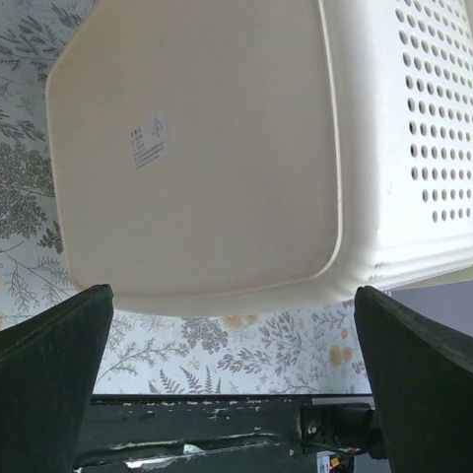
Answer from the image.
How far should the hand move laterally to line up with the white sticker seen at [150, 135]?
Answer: 5.0 centimeters left
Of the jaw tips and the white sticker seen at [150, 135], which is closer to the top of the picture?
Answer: the white sticker seen at [150, 135]
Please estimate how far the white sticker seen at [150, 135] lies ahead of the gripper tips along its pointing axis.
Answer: 12.0 centimeters
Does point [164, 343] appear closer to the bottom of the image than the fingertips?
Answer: yes
